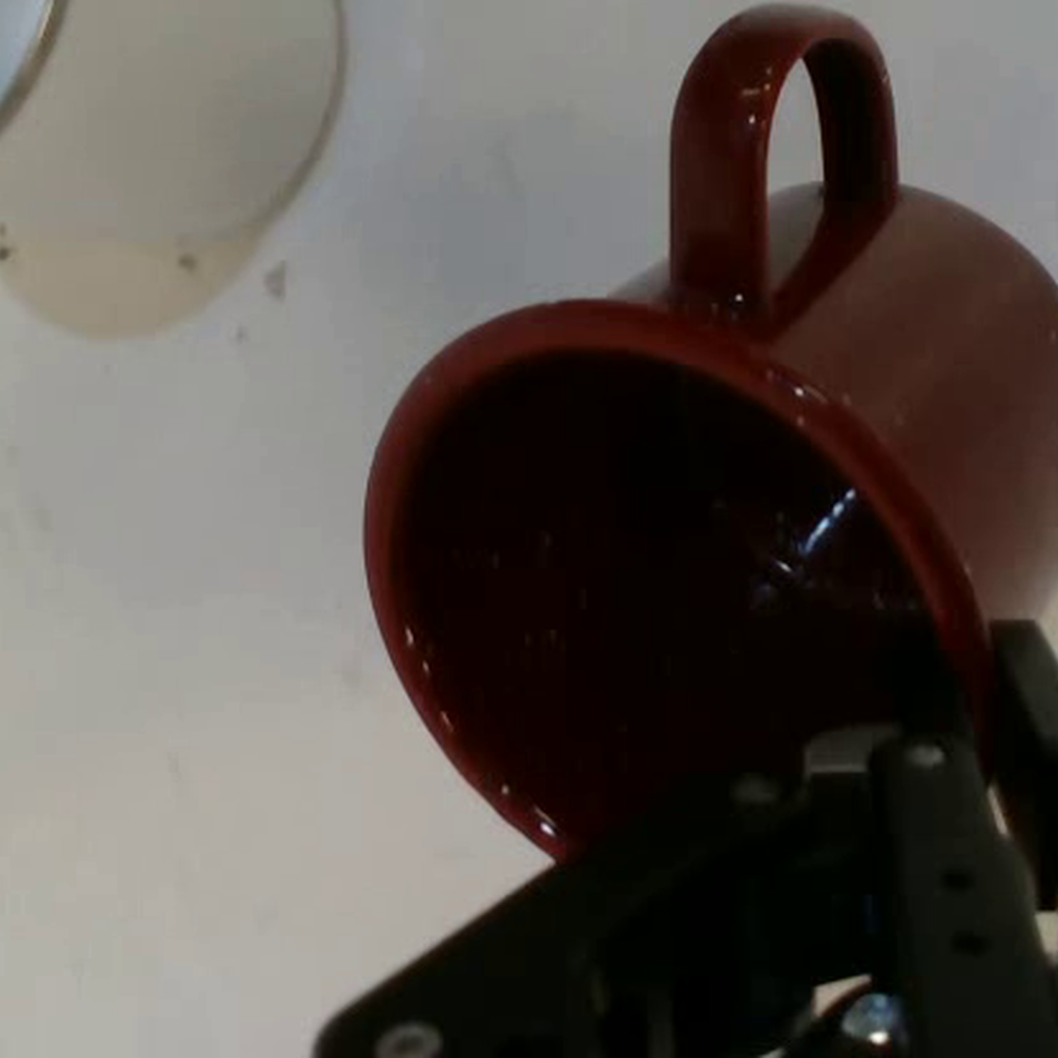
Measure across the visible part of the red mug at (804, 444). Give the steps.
Actual span ≈ 10.5 cm
Opposite edges: (493, 803), (993, 228)
Apparent span = √((993 − 493)² + (803 − 228)²) = 762 px
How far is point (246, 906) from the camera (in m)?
0.393
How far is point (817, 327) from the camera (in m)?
0.176
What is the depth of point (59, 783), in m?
0.415
